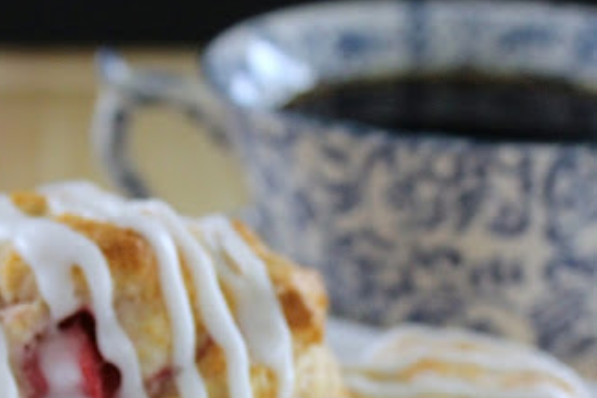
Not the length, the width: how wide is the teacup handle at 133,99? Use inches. Around 1.1 inches
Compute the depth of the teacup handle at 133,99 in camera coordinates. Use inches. Around 20.5 inches
